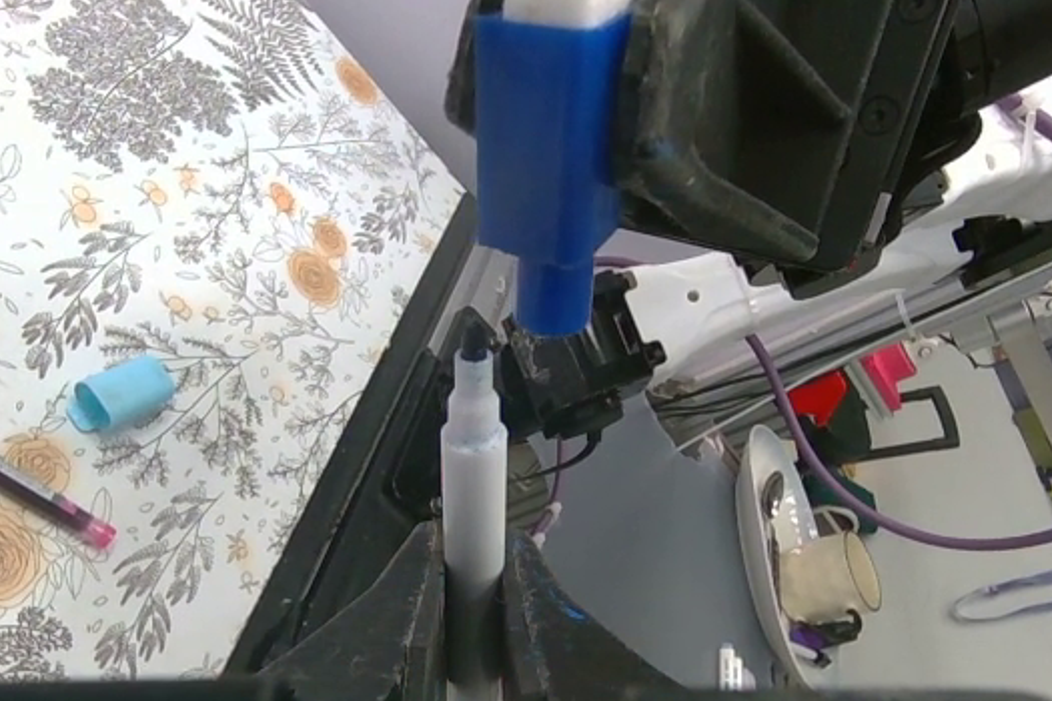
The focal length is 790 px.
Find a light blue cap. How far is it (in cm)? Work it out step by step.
Pixel: (117, 399)
Endpoints: (69, 418), (169, 377)
Span in the image = sqrt((169 - 69)**2 + (418 - 377)**2) = 108 px
True span ~ 4.5 cm
Distance from the camera = focal length * true span / span in the image = 790 * 4.5 / 108 = 32.9 cm
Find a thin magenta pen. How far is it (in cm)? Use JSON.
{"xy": [63, 511], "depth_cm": 31.6}
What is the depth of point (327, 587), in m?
0.415
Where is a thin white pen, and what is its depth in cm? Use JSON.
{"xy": [471, 441], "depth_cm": 10.9}
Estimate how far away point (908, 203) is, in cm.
26.9
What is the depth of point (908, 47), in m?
0.130
